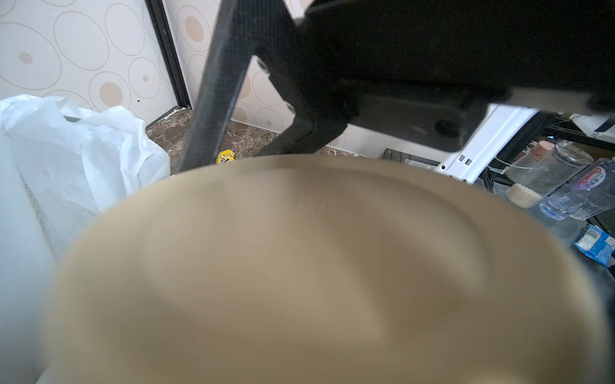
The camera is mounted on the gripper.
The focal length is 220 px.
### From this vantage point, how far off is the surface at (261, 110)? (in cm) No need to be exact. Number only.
73

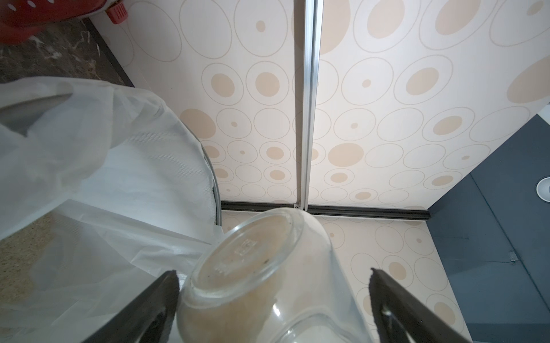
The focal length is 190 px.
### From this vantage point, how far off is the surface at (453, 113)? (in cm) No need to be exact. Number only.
46

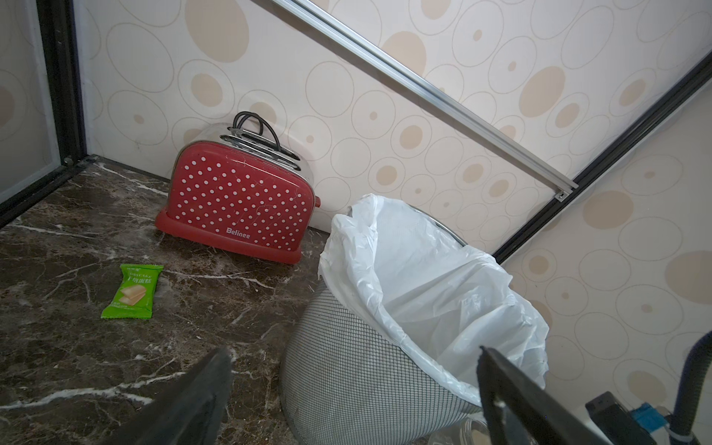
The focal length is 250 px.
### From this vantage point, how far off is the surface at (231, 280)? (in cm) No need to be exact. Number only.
47

